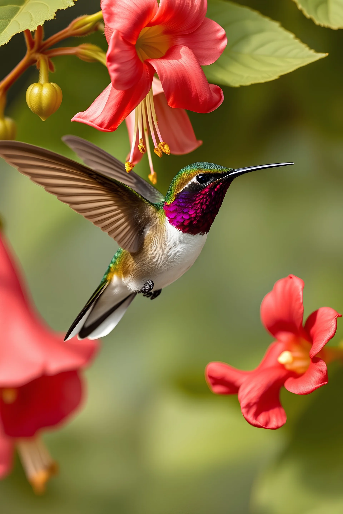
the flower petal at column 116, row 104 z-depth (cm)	22
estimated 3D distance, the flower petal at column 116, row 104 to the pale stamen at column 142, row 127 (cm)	3
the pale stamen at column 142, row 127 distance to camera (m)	0.25
